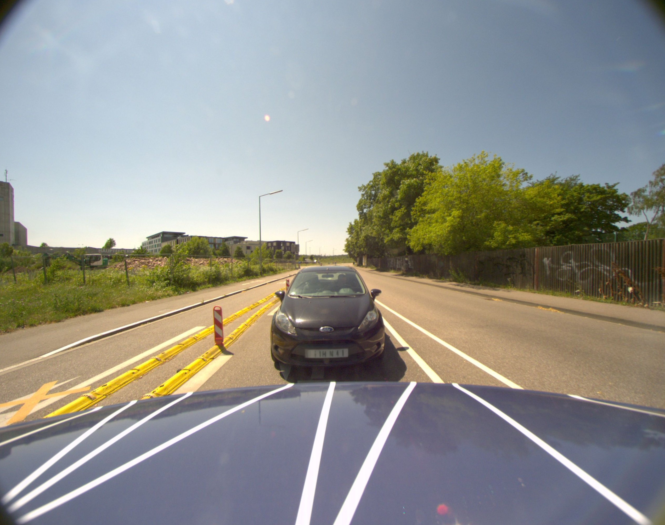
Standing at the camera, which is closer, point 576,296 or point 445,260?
point 576,296

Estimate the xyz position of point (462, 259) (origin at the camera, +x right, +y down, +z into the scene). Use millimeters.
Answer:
(8894, -178, 16239)

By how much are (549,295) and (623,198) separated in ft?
223

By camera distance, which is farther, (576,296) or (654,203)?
(654,203)

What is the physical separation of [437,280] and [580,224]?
47336 millimetres

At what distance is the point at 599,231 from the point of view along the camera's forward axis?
43.0 metres

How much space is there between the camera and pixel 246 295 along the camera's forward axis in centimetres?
1245

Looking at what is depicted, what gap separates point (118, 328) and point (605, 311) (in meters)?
13.9

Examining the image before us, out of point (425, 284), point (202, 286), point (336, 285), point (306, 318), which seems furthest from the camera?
point (425, 284)

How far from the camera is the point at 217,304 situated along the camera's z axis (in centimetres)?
975

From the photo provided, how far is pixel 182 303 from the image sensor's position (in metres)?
9.81

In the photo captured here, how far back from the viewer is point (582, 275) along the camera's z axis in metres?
9.02

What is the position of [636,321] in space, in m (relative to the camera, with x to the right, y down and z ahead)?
(7.88, 1.54, 6.14)

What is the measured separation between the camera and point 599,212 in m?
43.2

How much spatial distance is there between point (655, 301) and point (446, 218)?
8374 mm

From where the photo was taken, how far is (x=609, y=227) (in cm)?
4382

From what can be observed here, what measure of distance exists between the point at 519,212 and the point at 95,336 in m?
18.8

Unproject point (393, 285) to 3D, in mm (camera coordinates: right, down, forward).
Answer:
(4175, 1595, 16347)

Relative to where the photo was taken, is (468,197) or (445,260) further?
(445,260)

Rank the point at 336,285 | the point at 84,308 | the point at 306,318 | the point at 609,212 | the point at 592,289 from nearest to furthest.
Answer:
the point at 306,318 < the point at 336,285 < the point at 84,308 < the point at 592,289 < the point at 609,212

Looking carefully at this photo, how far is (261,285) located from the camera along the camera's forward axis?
678 inches

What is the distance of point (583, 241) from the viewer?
4727 cm

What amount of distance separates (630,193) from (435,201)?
6457 cm
